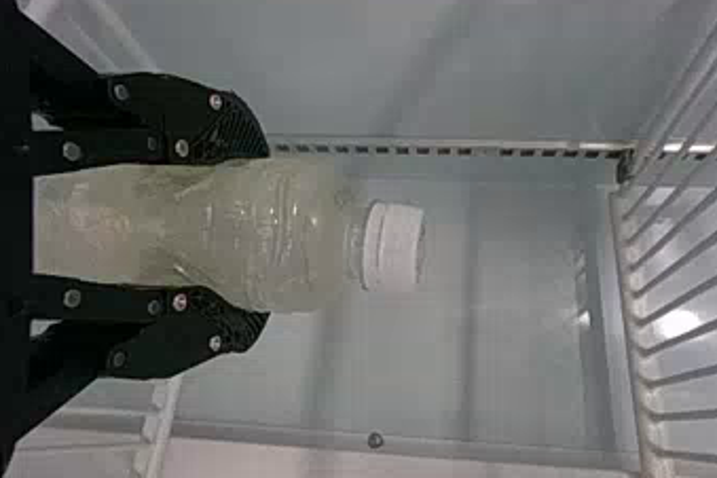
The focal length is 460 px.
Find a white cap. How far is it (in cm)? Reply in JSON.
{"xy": [394, 248], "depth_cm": 14.7}
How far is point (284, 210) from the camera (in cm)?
13.9
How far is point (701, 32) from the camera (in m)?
0.213
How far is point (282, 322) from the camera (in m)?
0.313
